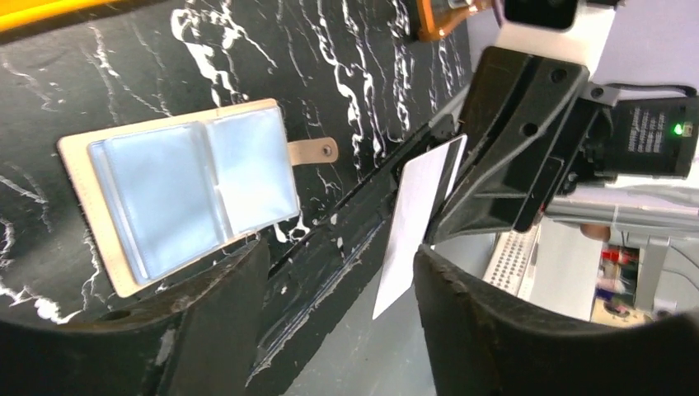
closer to viewer the point at [120, 223] vs the point at [213, 114]: The point at [120, 223].
estimated depth of the point at [567, 209]: 73.2cm.
straight-line distance the point at [269, 52] to the point at [567, 209]: 69.6cm.
the point at [639, 176] ↔ the point at [213, 114] distance: 30.2cm.
